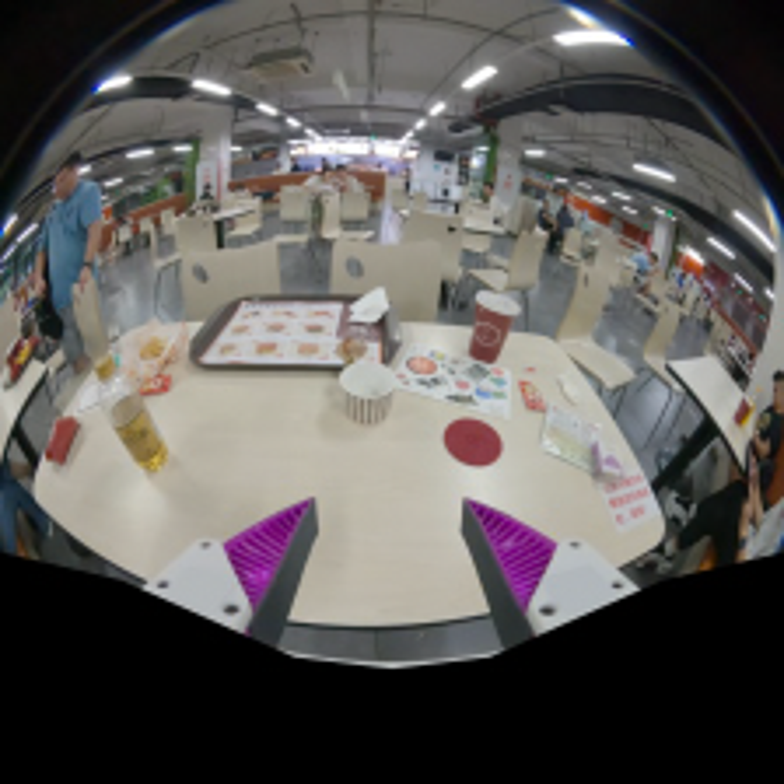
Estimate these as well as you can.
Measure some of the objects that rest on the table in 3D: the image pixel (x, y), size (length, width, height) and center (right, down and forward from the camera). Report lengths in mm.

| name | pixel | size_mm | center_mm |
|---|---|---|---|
| striped paper cup | [369, 386] | [76, 69, 62] | [-35, 5, 434] |

